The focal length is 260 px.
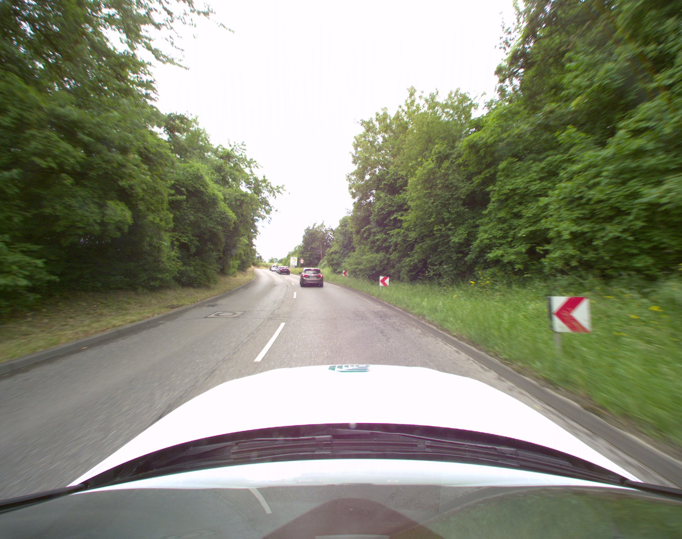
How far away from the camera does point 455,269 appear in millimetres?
10712

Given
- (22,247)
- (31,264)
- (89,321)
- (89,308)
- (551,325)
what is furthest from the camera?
(89,308)

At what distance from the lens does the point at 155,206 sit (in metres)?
8.32

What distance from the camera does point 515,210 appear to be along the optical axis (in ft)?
24.4

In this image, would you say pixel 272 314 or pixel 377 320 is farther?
pixel 272 314

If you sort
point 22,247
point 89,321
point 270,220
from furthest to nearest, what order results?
point 270,220 > point 89,321 > point 22,247

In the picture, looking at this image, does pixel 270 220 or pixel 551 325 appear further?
pixel 270 220

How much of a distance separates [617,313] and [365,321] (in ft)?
16.8

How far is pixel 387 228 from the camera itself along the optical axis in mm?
17855

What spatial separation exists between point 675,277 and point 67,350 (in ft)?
35.0

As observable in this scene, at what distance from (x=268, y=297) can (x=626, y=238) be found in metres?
12.7

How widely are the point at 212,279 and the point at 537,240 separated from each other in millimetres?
15666

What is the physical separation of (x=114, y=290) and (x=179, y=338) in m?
5.86

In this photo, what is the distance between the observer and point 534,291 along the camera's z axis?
6546 millimetres

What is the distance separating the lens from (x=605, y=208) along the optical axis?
5012 millimetres

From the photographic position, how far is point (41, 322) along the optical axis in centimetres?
595

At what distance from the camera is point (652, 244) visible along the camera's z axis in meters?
4.74

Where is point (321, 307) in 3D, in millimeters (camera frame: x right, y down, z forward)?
(-921, 1512, 9828)

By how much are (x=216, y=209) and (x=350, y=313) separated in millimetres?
9201

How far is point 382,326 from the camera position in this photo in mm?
6775

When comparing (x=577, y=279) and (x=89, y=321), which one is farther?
(x=89, y=321)

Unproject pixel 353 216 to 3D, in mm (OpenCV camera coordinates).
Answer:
(685, -4530, 22580)

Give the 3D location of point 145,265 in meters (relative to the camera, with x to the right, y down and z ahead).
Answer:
(-8.10, -0.09, 10.32)
